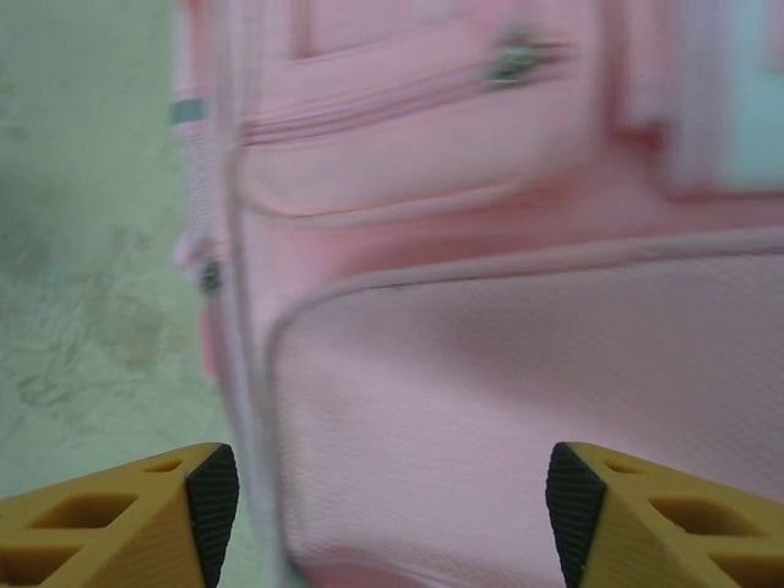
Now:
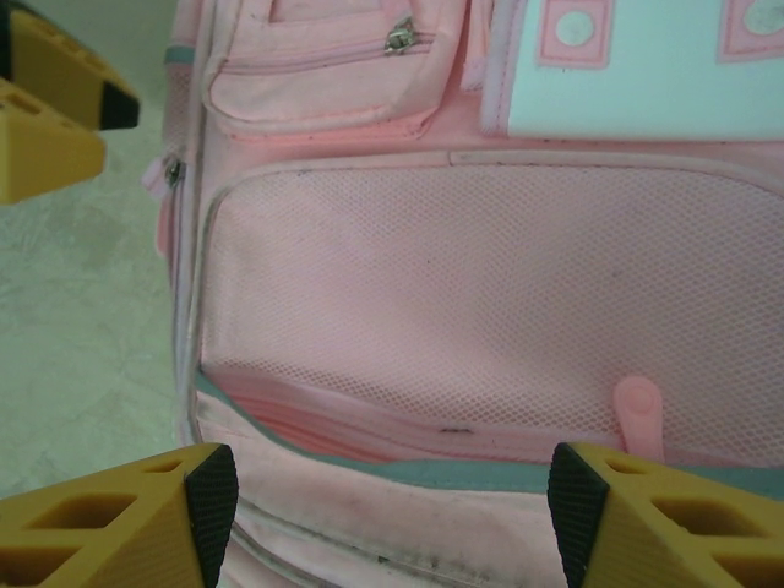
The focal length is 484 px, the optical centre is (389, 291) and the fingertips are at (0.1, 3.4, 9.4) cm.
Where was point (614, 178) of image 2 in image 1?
out of view
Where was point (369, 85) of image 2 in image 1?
[475, 143]
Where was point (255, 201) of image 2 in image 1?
[332, 333]
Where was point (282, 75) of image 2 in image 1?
[338, 136]
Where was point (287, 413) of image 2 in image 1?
out of view
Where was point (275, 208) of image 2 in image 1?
[362, 341]
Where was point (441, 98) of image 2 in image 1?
[591, 145]
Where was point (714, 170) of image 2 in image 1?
out of view
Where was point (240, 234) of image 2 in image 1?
[318, 380]
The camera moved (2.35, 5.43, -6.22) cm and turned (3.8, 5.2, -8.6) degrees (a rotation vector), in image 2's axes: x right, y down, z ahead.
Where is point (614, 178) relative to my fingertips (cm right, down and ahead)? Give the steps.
In image 1: out of view, so can't triangulate
Depth by eye ≈ 15.9 cm
Right of the camera = (x - centre x) × depth / focal length = (614 - 389) × 15.9 / 484 = 7.4 cm
Down from the camera = (y - centre y) × depth / focal length = (178 - 291) × 15.9 / 484 = -3.7 cm
Offset = (right, down, depth) - fingertips = (7.4, -3.7, 15.9) - (0.1, 3.4, 9.4) = (7.3, -7.1, 6.5) cm
If I closed now, would that point be between the fingertips? no
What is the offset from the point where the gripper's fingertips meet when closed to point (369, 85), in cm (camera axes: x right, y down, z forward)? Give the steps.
In image 1: (475, 143)
Lens distortion: small
With the camera's turn undone = (475, 143) rotated by (-3.8, -5.2, 8.6) degrees = (447, 190)
Disparity in y = 190 - 85 = 105 px
Pixels from centre = 190 - 291 = -101 px
Depth = (focal length × move down - pixels from centre × move ahead) / disparity = (484 × 5.43 - (-101) × (-6.22)) / 105 = (2628.12 - 628.22) / 105 = 1999.9 / 105 = 19.0 cm
Right of the camera = (x - centre x) × depth / focal length = (369 - 389) × 19.0 / 484 = -0.8 cm
Down from the camera = (y - centre y) × depth / focal length = (85 - 291) × 19.0 / 484 = -8.1 cm
Offset = (right, down, depth) - fingertips = (-0.8, -8.1, 19.0) - (0.1, 3.4, 9.4) = (-0.9, -11.5, 9.6) cm
If I closed now, would that point be between the fingertips? no
